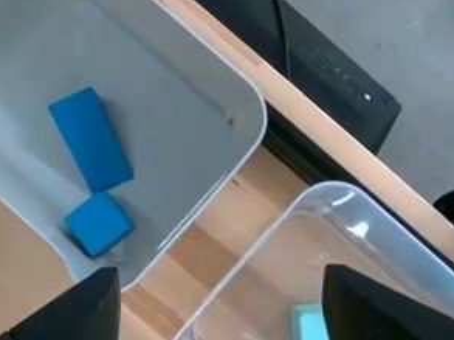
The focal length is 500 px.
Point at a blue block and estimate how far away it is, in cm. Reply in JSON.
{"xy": [79, 114], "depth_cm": 31.7}
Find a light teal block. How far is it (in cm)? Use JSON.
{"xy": [310, 337], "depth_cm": 30.0}
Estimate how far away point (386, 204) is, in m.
0.330
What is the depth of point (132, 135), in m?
0.339
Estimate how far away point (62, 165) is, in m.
0.342
